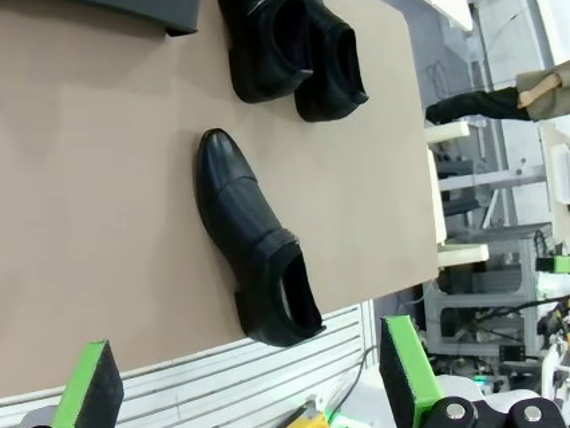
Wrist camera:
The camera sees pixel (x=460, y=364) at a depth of 2.8 metres.
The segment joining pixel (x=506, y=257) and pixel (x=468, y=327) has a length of 0.5 metres.
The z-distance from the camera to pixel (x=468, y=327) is 2.8 metres.
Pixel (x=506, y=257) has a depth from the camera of 2.9 metres.
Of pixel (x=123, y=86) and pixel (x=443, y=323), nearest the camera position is pixel (x=123, y=86).
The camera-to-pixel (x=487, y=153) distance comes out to 4.3 metres.
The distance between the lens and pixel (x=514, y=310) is 2.6 metres.
